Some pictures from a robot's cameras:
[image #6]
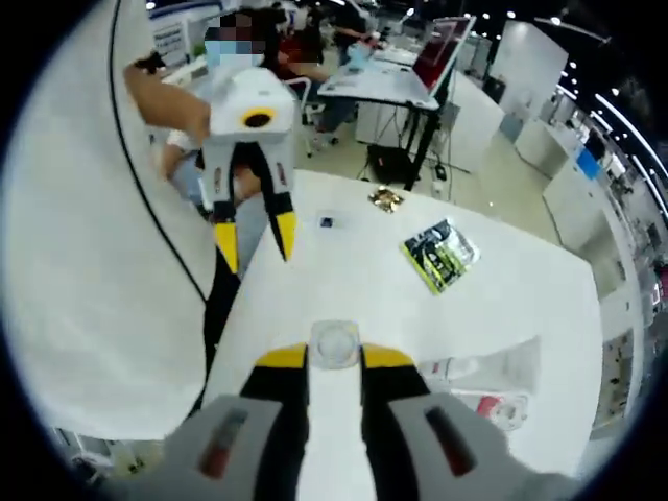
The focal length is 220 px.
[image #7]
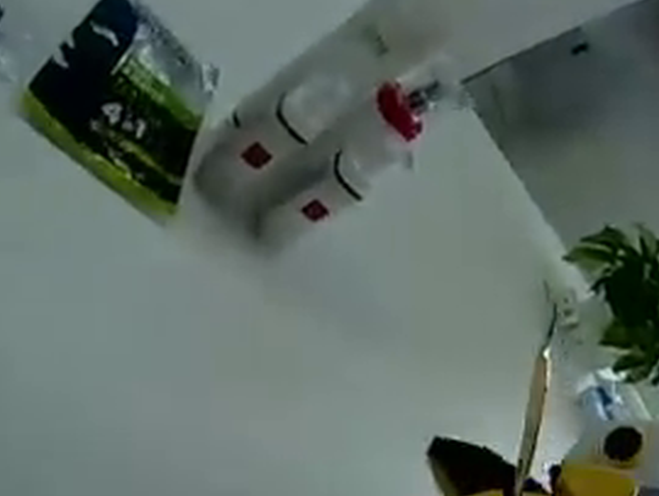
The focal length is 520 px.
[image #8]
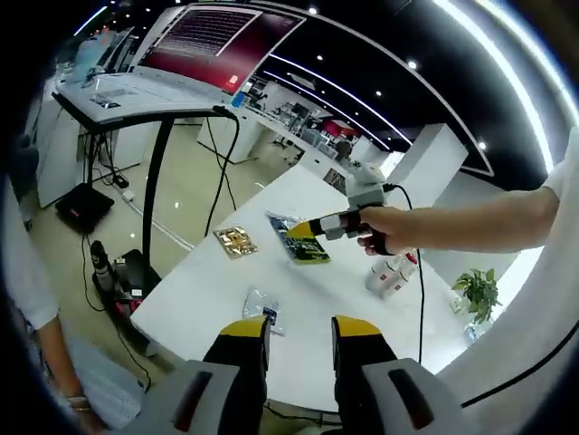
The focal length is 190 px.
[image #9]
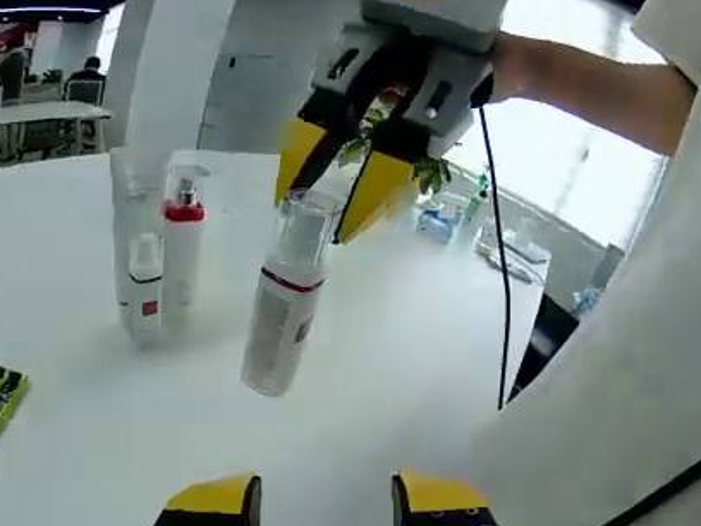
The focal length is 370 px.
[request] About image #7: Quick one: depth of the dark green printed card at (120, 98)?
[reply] It's roughly 11.7 inches from the lens.
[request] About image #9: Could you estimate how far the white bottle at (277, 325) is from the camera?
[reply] It's 7.0 inches away.
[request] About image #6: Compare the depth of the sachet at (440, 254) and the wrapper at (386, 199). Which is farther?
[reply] Probably the wrapper.
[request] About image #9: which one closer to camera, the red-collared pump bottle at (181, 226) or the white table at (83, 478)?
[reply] The white table, I think.
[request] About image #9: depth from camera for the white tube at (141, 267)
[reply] I'd say 10.7 inches.
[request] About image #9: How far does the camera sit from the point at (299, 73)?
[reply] Roughly 112.9 inches.
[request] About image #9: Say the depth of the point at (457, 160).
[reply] Estimated at 95.6 inches.
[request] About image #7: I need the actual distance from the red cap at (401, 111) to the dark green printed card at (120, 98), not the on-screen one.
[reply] Close to 7.2 inches.
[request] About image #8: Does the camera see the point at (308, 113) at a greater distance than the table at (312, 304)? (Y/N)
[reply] Y.
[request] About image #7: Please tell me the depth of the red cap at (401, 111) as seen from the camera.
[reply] That's 12.8 inches.
